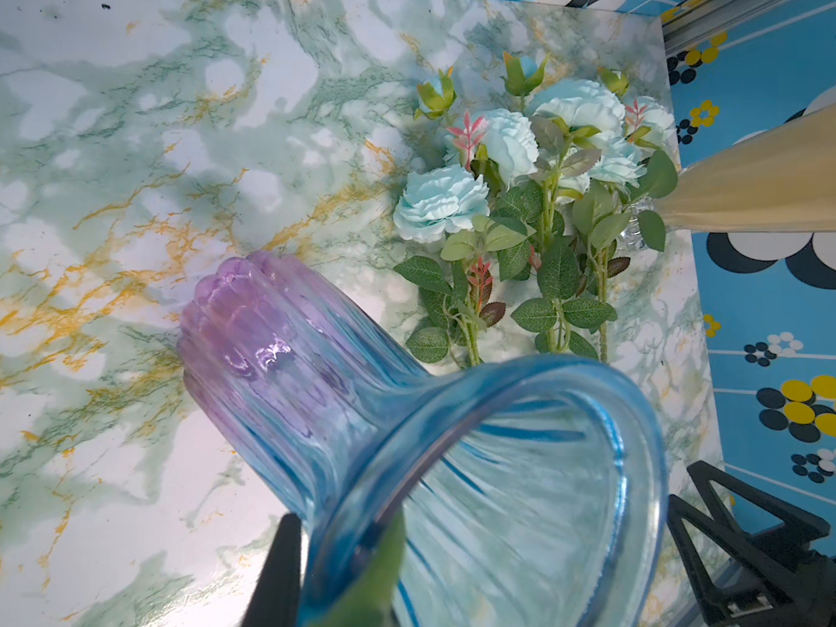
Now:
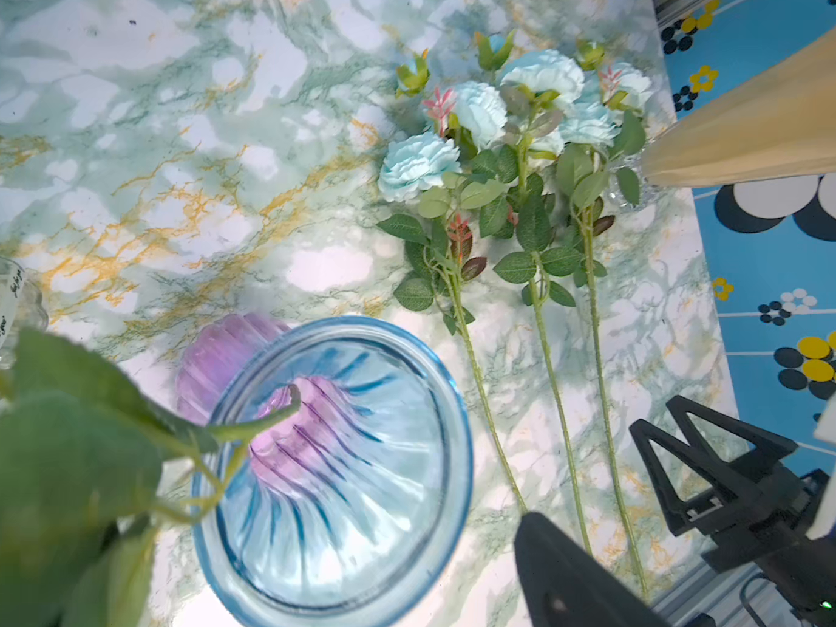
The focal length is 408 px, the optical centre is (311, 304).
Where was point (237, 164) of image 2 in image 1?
[234, 191]
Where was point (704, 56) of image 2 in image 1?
[707, 90]
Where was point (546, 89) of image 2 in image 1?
[585, 124]
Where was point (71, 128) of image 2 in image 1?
[21, 140]
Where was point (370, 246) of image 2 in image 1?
[383, 289]
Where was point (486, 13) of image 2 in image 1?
[508, 29]
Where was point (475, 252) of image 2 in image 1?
[492, 296]
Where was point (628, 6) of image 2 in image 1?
[641, 33]
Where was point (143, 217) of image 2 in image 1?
[115, 257]
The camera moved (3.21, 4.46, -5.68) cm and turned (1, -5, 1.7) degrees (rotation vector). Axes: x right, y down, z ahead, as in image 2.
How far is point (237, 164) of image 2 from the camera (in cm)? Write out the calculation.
In image 1: (234, 191)
Lens distortion: small, but non-square pixels can throw off triangulation
Estimated depth: about 35.0 cm
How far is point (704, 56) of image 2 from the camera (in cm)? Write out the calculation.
In image 1: (707, 90)
Lens distortion: small, but non-square pixels can throw off triangulation
Estimated depth: about 58.1 cm
